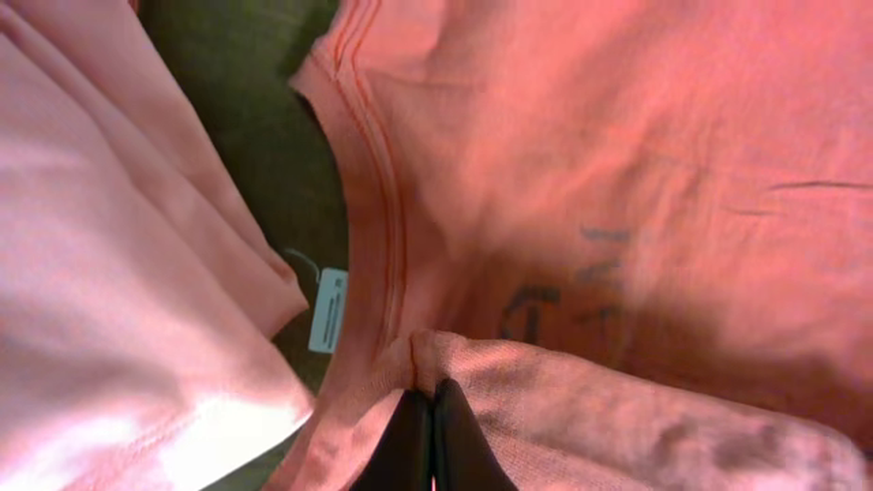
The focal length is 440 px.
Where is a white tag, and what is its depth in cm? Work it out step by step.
Position in the image: (334, 277)
Edge pixels: (321, 352), (336, 271)
Apparent size = √((336 - 321)² + (352 - 271)²) = 82 px
Physical size ≈ 3.3 cm
Distance = focal length · physical size / apparent size = 440 · 3.3 / 82 = 17.7 cm
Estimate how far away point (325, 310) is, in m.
0.17
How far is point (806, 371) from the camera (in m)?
0.22
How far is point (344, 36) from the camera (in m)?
0.17
